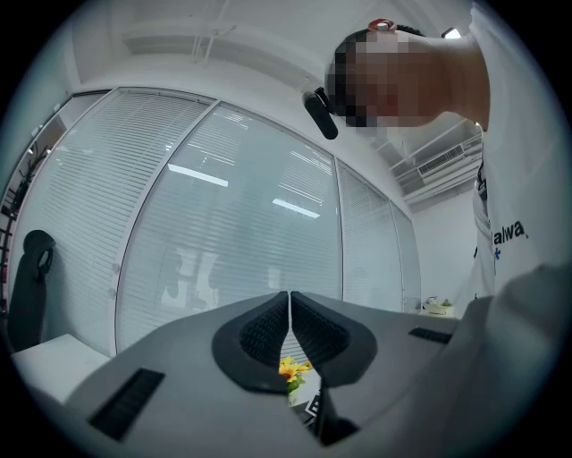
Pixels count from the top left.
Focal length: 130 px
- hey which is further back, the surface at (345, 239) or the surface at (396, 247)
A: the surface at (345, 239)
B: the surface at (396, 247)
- B
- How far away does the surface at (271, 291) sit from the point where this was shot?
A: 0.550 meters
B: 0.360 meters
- A
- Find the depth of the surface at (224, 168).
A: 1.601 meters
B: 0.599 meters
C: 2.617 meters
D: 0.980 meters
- B
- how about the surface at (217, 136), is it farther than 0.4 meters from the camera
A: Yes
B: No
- A
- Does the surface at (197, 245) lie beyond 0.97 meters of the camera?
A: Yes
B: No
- B
